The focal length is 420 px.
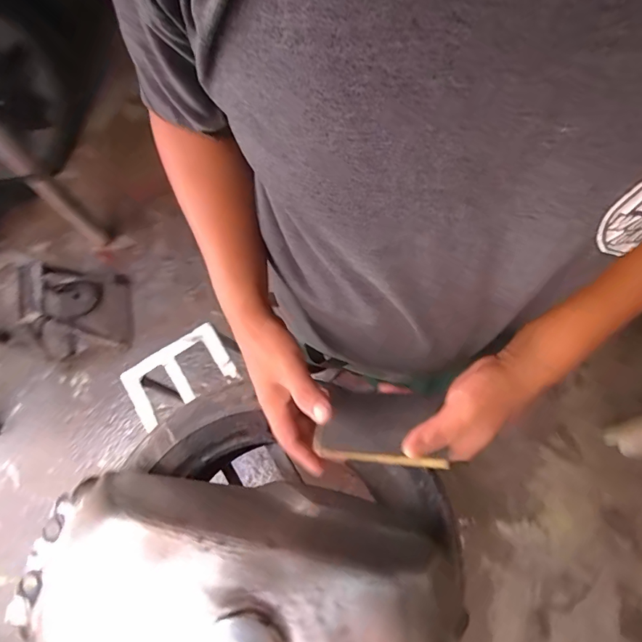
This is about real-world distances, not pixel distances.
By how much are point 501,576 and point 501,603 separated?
0.232ft

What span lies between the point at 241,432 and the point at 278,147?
1.587ft

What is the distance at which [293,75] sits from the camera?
0.731 ft

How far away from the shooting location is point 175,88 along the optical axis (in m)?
0.309

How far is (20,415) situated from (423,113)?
5.348 ft

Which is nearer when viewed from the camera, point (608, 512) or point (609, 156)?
point (609, 156)

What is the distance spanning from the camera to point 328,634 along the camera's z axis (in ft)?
1.170

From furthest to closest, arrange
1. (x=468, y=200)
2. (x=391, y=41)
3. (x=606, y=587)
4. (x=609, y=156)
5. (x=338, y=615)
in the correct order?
(x=606, y=587) > (x=338, y=615) > (x=468, y=200) > (x=609, y=156) > (x=391, y=41)

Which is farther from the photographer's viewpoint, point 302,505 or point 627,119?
point 302,505

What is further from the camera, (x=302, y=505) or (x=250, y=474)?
(x=250, y=474)

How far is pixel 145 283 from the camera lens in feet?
5.141

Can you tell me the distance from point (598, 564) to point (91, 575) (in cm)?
140.3

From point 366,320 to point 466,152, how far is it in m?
0.176

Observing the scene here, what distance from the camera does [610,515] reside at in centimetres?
128.5

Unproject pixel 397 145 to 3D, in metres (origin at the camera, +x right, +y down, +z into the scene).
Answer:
(0.043, -0.099, 0.238)

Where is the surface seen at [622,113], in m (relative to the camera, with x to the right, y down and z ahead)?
(0.145, -0.100, 0.202)

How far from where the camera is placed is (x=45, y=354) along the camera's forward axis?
1412mm

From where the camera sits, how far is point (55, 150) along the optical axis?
1531mm

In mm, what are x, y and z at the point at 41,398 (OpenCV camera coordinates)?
(-931, 257, 1398)

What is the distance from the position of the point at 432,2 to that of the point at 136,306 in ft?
5.028

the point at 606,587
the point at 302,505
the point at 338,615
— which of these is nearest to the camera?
the point at 338,615

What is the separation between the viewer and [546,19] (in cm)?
17.7

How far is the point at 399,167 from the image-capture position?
24.9cm
